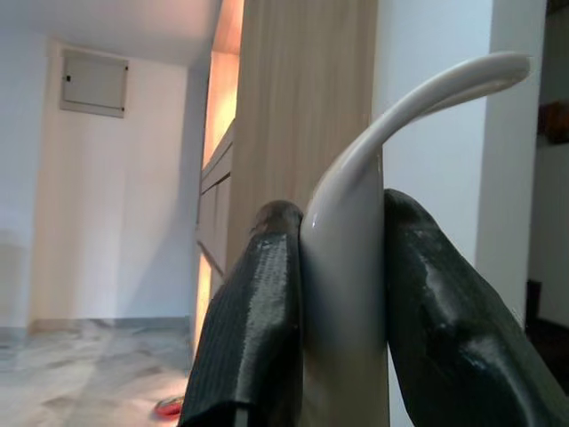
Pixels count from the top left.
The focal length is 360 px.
Of point column 496, row 22 and point column 353, row 244, which lies nearer to the camera? Reply in plain English.
Answer: Of point column 496, row 22 and point column 353, row 244, the shallower in depth is point column 353, row 244.
What is the distance between the camera and point column 512, row 221? Reply in plain English.
Answer: Relative to the camera, point column 512, row 221 sits at a depth of 79.6cm.
how far is the white curved handle at pixel column 356, row 178 from point column 512, row 221 in real life
Reply in plain English.
Answer: In the real scene, point column 512, row 221 and the white curved handle at pixel column 356, row 178 are separated by 87.3cm, point to point.
